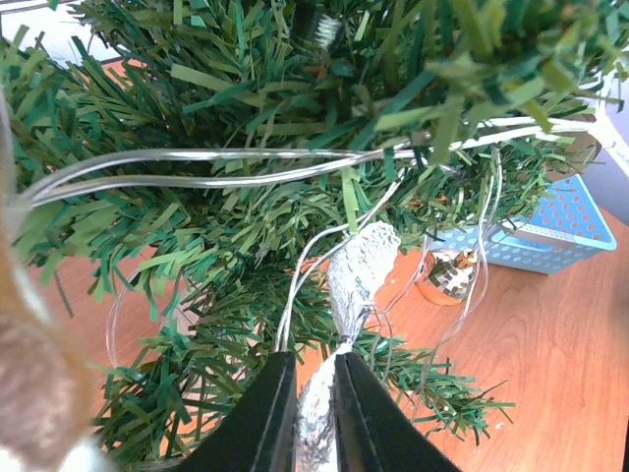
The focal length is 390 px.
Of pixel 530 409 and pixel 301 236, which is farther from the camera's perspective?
pixel 530 409

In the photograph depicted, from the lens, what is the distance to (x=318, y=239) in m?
0.133

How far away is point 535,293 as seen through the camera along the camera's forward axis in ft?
1.509

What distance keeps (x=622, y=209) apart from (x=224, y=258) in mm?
798

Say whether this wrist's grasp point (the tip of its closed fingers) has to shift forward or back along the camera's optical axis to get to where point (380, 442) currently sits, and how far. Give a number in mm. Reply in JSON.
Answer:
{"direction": "back", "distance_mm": 39}

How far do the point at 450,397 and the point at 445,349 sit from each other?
21.9 centimetres

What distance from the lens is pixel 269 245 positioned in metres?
0.123

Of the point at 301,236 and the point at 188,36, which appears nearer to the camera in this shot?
the point at 188,36

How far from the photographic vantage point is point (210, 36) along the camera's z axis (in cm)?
8.8

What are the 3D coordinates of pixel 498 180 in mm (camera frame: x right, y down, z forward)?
(69, -21, 141)

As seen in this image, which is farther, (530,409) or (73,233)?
(530,409)

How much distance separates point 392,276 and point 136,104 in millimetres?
331

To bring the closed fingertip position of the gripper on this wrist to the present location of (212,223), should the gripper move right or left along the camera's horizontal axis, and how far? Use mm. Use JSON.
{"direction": "left", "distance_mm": 29}

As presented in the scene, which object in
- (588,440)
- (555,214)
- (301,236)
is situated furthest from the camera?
(555,214)

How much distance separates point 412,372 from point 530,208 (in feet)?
0.331

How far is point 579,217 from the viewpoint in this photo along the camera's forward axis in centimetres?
46.6

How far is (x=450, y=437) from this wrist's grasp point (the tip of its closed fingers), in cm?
29.1

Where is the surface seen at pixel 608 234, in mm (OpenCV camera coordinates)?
(335, -3, 428)

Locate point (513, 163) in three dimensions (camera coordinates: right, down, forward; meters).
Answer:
(0.076, -0.028, 0.143)

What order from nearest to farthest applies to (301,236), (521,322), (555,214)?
(301,236), (521,322), (555,214)

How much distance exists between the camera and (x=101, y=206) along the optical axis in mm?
74

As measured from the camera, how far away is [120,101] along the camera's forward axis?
4.77 inches

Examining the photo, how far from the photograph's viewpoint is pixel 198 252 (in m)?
0.118

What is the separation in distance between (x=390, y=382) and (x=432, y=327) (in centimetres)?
23.0

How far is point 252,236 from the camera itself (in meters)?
0.111

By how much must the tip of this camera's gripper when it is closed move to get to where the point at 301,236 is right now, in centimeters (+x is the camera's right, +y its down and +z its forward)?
(-0.5, -3.5, 3.9)

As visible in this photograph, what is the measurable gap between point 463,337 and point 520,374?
6.7 cm
